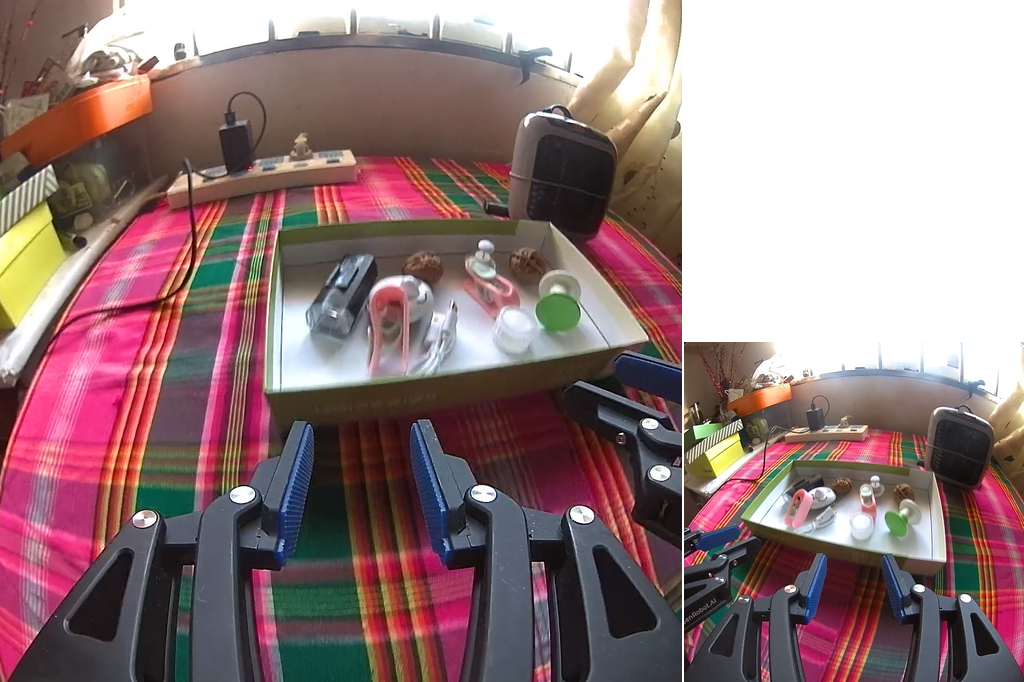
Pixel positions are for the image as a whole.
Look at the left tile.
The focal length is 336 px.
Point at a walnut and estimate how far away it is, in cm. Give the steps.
Pixel: (423, 265)
Edges: (407, 258), (442, 274)
Span in pixels = sqrt((442 - 407)^2 + (274 - 258)^2) = 38 px
True span ≈ 2.7 cm
Depth = focal length * true span / span in pixels = 336 * 2.7 / 38 = 23.9 cm
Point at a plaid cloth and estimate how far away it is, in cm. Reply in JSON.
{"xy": [154, 410], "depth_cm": 17.3}
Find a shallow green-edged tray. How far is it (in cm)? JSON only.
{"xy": [430, 396], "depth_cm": 16.0}
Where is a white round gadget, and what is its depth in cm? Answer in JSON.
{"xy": [418, 298], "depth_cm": 20.5}
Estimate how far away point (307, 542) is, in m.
0.13
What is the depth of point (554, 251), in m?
0.26
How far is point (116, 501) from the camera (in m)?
0.13
